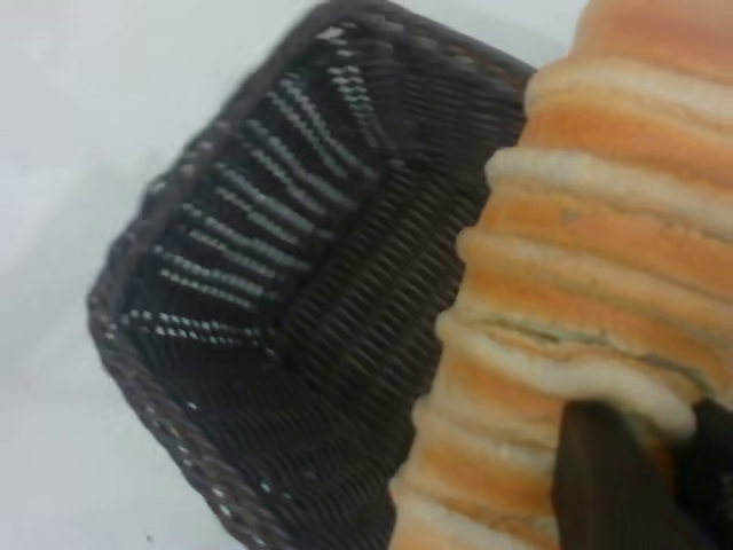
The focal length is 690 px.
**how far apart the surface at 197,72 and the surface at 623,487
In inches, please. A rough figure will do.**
It's about 17 in.

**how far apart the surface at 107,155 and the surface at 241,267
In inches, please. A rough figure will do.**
It's about 7 in.

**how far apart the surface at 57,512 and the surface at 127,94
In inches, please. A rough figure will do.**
It's about 11 in.

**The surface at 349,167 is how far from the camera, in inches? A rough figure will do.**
15 in from the camera.

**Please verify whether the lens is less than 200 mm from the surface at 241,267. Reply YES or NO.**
NO.

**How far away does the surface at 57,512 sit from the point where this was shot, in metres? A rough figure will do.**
It's about 0.39 m away.

